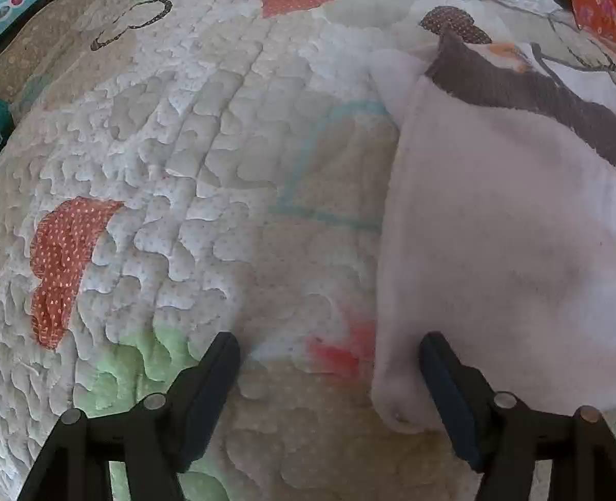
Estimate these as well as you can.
<question>Depth reading at the small pale pink fleece garment near (529, 247)?
a) 219 mm
b) 110 mm
c) 155 mm</question>
<answer>b</answer>
<question>Which one's further back, the quilted play mat near (190, 177) or the spot at pixel (500, 260)?
a) the quilted play mat near (190, 177)
b) the spot at pixel (500, 260)</question>
<answer>a</answer>
<question>Find the depth of the spot at pixel (315, 490).
a) 92 mm
b) 200 mm</question>
<answer>a</answer>
<question>Along the viewing direction, how far away is the spot at pixel (420, 110)?
a) 138 mm
b) 297 mm
c) 64 mm</question>
<answer>a</answer>
<question>If you stretched a string from the quilted play mat near (190, 177) straight to the small pale pink fleece garment near (529, 247), how long would it be?
a) 168 mm
b) 77 mm
c) 801 mm
d) 367 mm</question>
<answer>a</answer>
